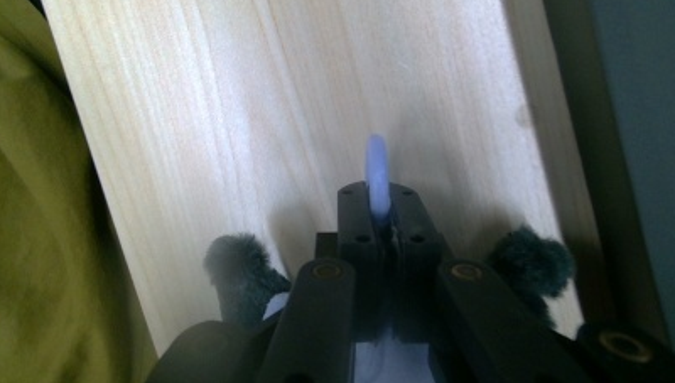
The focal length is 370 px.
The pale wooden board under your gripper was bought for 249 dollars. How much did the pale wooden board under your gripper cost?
The pale wooden board cost 249 dollars.

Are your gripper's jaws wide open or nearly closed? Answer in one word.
Closed

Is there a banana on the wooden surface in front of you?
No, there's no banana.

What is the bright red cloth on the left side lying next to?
The cloth is olive green, not red; it's beside the wooden surface.

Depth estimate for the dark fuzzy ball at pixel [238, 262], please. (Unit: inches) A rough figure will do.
5

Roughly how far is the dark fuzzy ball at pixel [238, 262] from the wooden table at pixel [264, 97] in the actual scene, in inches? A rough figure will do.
2

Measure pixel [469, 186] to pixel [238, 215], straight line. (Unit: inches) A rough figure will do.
3

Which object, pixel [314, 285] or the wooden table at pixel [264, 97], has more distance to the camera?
wooden table at pixel [264, 97]

